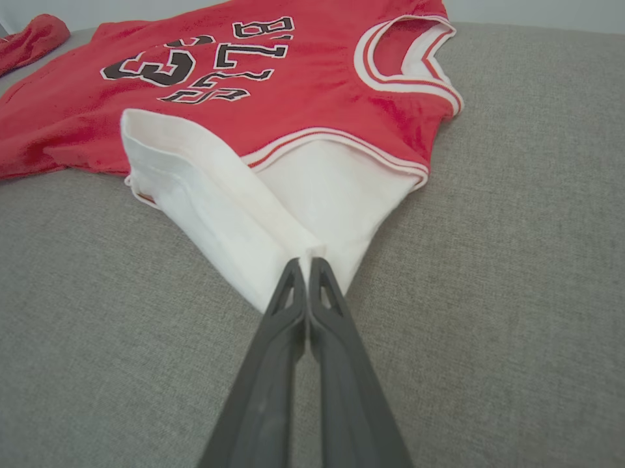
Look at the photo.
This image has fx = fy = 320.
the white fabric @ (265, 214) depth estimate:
12.8 cm
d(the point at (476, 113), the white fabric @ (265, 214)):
14.8 cm
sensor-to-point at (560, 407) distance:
10.6 cm
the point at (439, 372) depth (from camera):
11.8 cm
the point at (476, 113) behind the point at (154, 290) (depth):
3.1 cm
